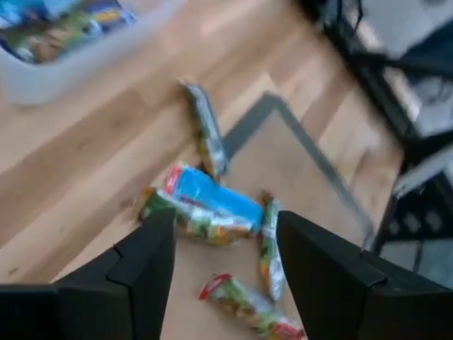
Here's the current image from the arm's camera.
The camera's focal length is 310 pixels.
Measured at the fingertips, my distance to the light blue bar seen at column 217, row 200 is 8 in.
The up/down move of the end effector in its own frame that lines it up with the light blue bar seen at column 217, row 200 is 3 in down.
